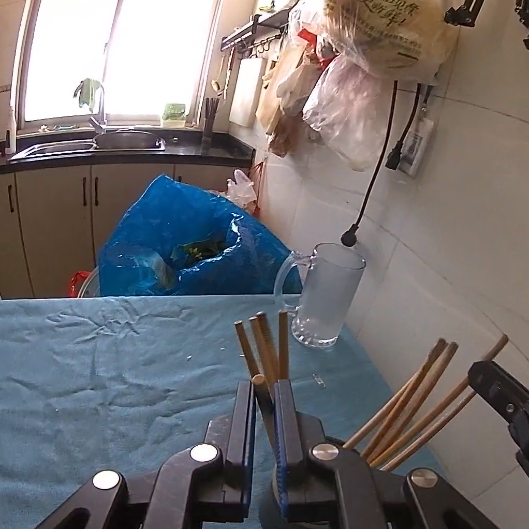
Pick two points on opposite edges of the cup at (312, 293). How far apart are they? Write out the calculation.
Physical span ≈ 16.3 cm
Edge pixels: (295, 337), (332, 242)
Apparent span = √((332 - 295)² + (337 - 242)²) = 102 px
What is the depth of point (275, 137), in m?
0.920
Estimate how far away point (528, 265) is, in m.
0.324
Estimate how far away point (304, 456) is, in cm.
7.8
